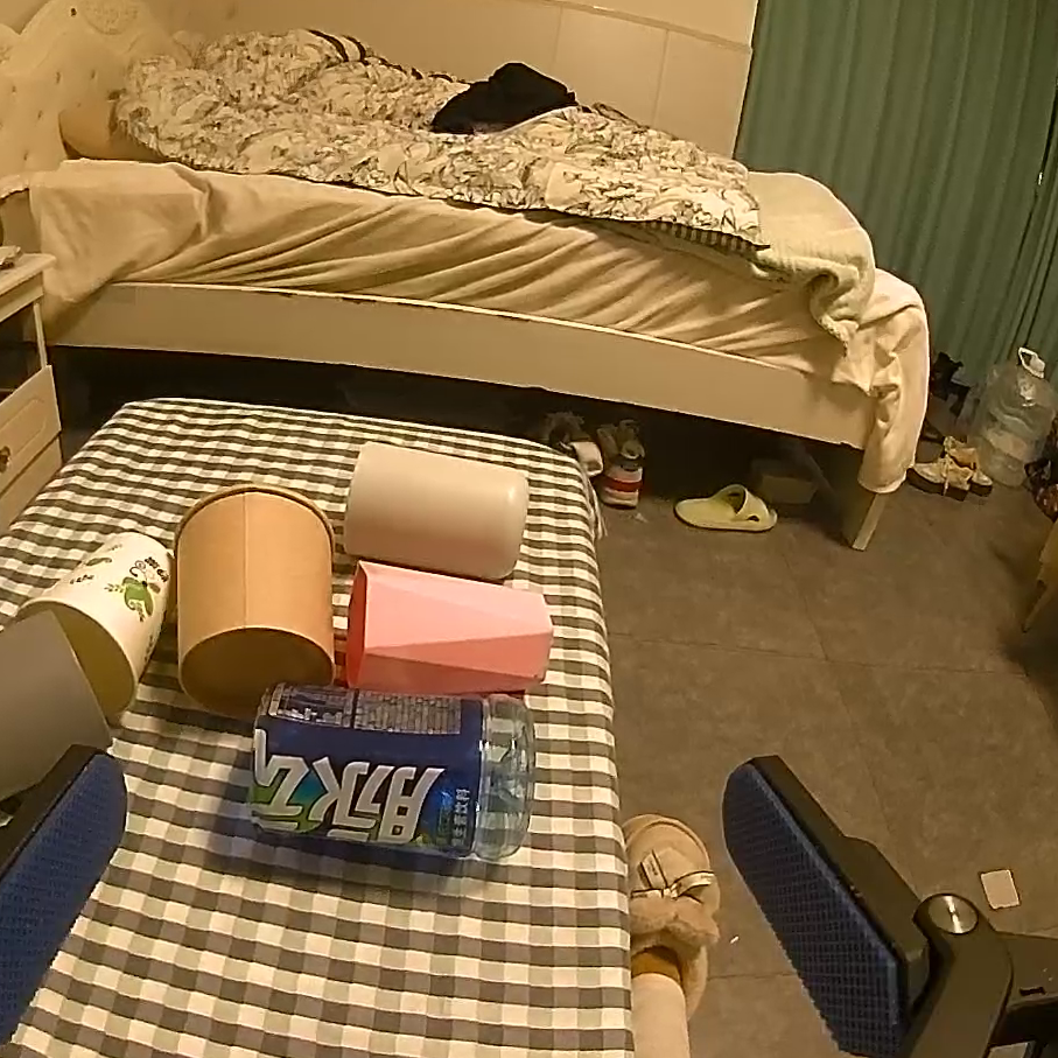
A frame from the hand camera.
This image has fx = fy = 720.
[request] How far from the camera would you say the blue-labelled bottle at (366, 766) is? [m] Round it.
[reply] 0.26 metres
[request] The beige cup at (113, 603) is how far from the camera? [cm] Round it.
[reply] 31 centimetres
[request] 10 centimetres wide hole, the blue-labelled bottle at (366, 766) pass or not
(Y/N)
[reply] Y
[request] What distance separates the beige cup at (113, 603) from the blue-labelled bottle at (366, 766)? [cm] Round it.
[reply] 15 centimetres
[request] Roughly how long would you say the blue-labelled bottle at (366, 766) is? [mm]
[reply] 106 millimetres
